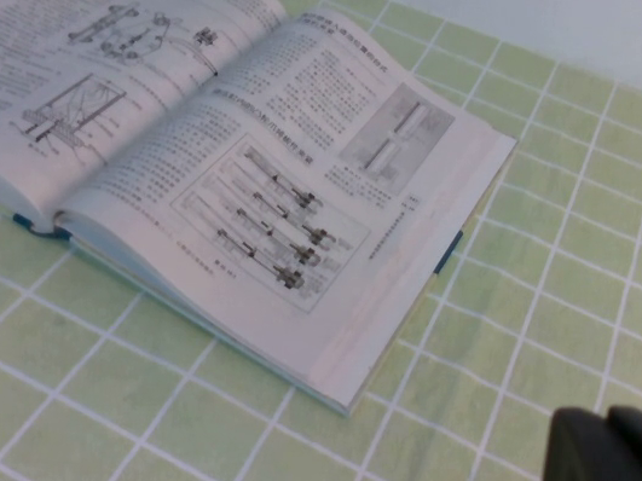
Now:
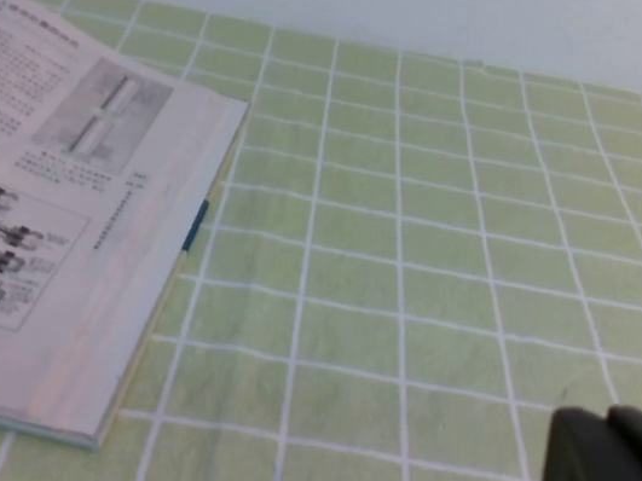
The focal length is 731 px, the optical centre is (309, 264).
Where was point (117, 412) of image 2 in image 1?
[365, 394]
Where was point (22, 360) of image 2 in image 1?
[308, 337]
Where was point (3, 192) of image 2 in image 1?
[313, 198]
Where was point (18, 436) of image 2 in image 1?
[297, 391]
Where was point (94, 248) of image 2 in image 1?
[369, 257]
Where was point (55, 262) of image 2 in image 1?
[340, 264]
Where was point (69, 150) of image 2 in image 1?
[364, 168]
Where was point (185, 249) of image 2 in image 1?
[436, 272]
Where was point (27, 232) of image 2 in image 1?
[325, 235]
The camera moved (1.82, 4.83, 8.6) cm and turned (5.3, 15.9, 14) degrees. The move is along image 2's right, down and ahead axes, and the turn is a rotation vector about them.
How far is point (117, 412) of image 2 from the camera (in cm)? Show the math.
Match in image 1: (365, 394)
Lens distortion: small
Corrected for the turn = (365, 394) rotated by (-5.3, -15.9, -14) degrees = (201, 474)
Parallax in x = 201 - 117 = 84 px
Pixels from centre = 201 - 309 = -108 px
Depth = (focal length × move right - pixels from centre × move ahead) / parallax = (731 × 1.82 - (-108) × 8.6) / 84 = (1330.42 - (-928.8)) / 84 = 2259.22 / 84 = 26.9 cm
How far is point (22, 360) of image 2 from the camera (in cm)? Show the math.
Match in image 1: (308, 337)
Lens distortion: small
Corrected for the turn = (308, 337) rotated by (-5.3, -15.9, -14) degrees = (128, 433)
Parallax in x = 128 - 22 = 106 px
Pixels from centre = 128 - 309 = -181 px
Depth = (focal length × move right - pixels from centre × move ahead) / parallax = (731 × 1.82 - (-181) × 8.6) / 106 = (1330.42 - (-1556.6)) / 106 = 2887.02 / 106 = 27.2 cm
